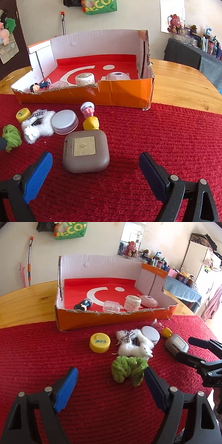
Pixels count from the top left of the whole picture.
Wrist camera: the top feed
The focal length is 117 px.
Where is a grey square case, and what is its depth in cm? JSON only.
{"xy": [85, 151], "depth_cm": 11.3}
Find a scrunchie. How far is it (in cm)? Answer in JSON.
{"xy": [11, 137], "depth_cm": 13.1}
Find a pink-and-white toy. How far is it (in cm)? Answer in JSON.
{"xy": [87, 110], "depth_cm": 15.8}
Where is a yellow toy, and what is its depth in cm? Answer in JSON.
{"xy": [91, 123], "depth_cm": 14.0}
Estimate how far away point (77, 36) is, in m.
0.280
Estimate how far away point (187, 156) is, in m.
0.105
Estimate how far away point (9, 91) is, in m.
0.319
